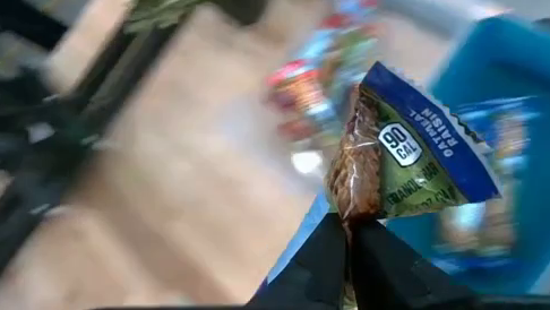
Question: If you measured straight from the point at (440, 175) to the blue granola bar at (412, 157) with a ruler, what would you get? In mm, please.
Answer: around 8 mm

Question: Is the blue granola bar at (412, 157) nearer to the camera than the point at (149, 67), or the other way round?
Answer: the blue granola bar at (412, 157)

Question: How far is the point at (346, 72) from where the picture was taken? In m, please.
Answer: around 0.323 m

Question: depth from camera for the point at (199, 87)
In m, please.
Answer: around 0.447 m

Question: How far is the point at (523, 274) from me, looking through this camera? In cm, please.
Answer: around 24.6 cm

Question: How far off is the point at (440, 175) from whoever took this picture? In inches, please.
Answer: around 3.4 in

